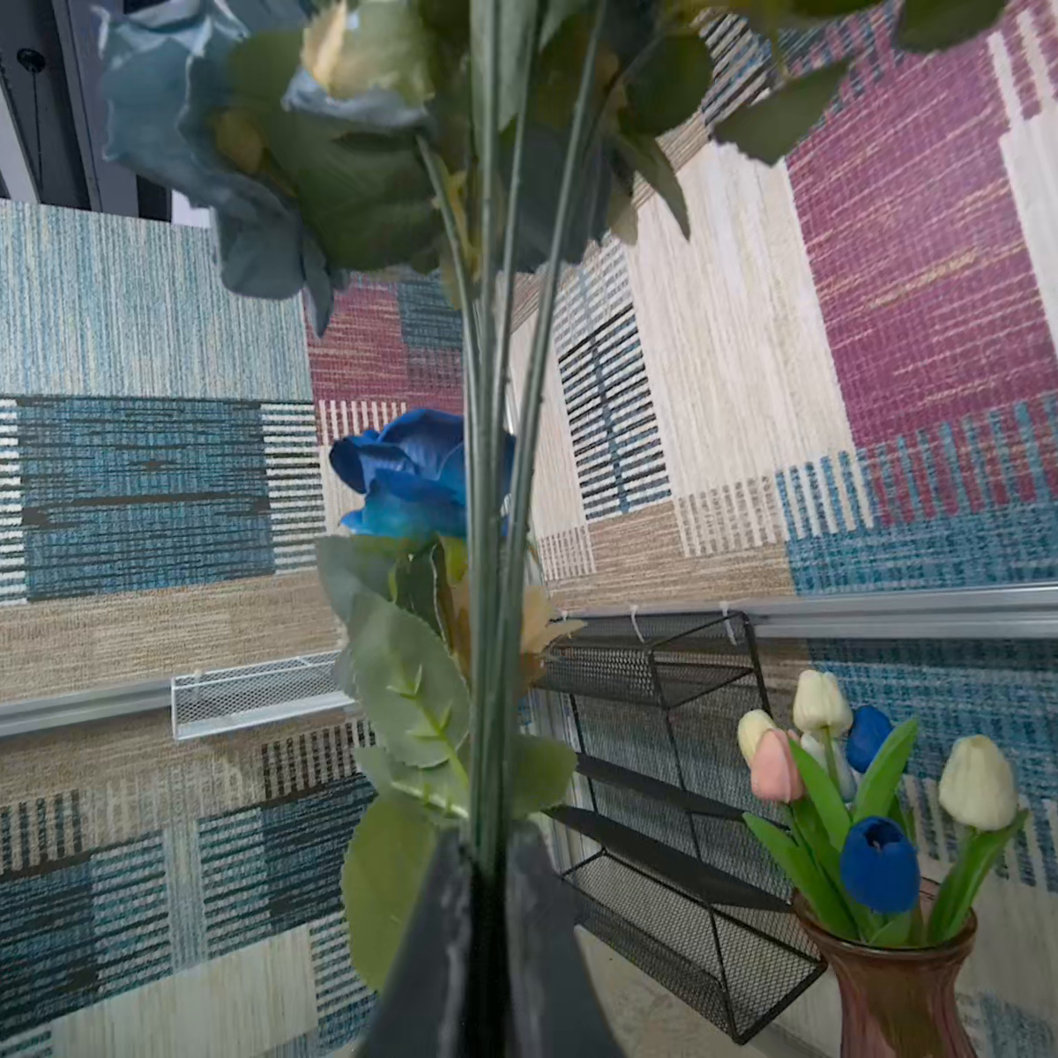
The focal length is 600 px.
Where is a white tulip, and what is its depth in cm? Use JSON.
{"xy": [975, 787], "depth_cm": 32.1}
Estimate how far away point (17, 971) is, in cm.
59.4
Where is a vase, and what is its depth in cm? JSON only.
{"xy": [893, 982], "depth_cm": 34.1}
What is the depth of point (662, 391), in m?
0.657
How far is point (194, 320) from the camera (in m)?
0.759
